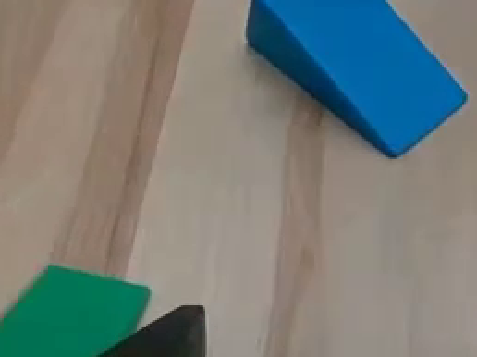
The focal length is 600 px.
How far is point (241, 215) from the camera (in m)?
0.154
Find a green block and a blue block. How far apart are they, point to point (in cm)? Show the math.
Green block: pixel (76, 313), depth ≈ 14.2 cm
Blue block: pixel (328, 30), depth ≈ 15.7 cm
Offset in the image plane ≈ 9.3 cm
Depth offset = 15.7 - 14.2 = 1.5 cm
Straight-line distance = √(offset in the image plane² + depth offset²) = √(9.3² + 1.5²) = 9.4 cm
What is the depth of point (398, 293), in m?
0.138
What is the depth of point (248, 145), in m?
0.165
